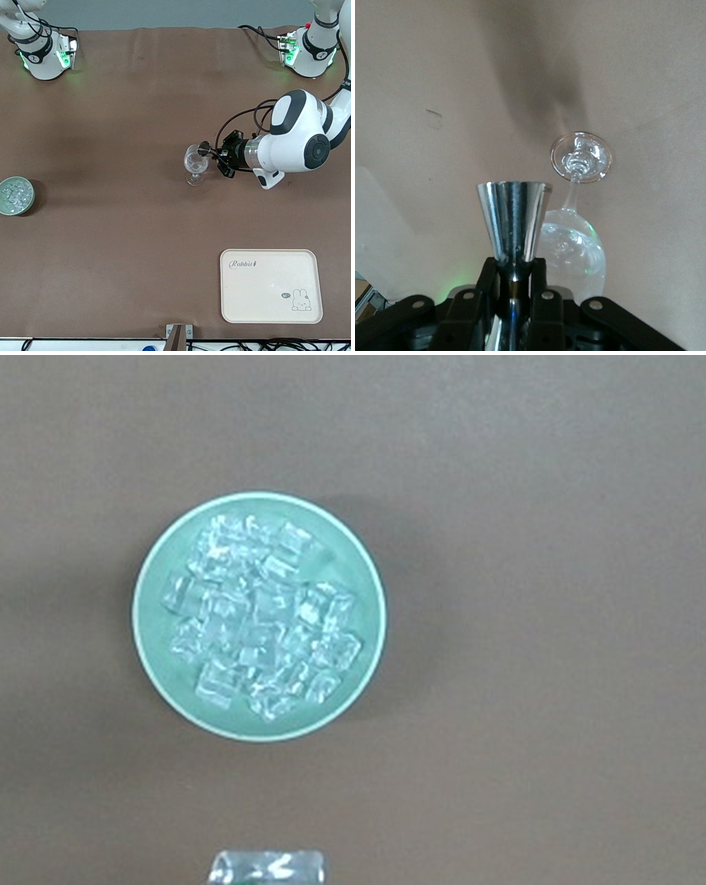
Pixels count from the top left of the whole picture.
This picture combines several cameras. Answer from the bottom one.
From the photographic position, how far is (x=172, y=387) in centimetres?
47.9

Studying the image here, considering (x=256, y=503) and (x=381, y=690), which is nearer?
(x=256, y=503)

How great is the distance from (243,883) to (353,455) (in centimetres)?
37.0

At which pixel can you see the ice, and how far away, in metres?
(256, 615), 0.479 metres

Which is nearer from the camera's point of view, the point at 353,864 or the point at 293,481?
the point at 293,481

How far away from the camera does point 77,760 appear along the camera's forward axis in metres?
0.52

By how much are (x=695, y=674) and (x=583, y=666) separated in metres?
0.07

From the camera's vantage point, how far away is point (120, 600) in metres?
0.50

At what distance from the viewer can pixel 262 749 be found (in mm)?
518

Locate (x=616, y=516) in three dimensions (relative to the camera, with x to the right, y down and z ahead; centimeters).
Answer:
(15.2, -6.0, 50.0)

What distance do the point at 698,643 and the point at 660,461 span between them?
0.11m

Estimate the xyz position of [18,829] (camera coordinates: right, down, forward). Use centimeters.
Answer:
(-21.0, 13.1, 52.2)

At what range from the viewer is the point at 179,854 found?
52.9 centimetres

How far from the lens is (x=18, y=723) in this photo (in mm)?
511

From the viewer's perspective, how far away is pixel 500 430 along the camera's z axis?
48.9cm

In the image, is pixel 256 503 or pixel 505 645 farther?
pixel 505 645

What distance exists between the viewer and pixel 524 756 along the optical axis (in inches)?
20.63

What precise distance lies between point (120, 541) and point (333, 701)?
157 mm
